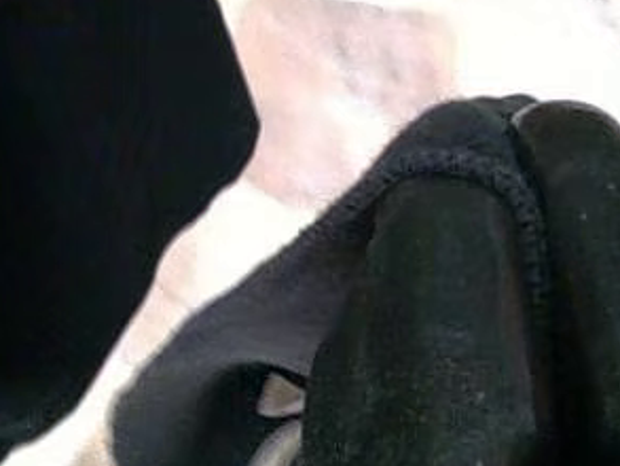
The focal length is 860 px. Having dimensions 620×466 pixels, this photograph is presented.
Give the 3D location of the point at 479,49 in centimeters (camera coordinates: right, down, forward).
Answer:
(17.6, -19.0, 86.6)

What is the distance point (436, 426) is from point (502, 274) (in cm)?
1.3

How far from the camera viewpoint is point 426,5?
0.895 m

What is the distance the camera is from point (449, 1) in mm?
894

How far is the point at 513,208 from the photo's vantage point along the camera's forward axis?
7.0 centimetres

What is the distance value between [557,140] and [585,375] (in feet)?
0.083

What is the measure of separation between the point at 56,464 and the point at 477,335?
767 millimetres

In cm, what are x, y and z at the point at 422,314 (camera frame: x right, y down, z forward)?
(0.8, 0.6, 6.1)

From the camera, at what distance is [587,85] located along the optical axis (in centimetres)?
83.2

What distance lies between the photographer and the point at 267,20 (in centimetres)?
91.7

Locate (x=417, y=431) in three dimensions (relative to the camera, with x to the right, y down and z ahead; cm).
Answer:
(0.7, 1.3, 5.7)

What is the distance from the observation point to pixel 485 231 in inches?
2.61

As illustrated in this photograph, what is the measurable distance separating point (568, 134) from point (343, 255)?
28 millimetres

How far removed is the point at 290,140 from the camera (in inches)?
33.75

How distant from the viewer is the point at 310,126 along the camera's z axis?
86.2cm

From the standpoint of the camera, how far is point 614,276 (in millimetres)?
63
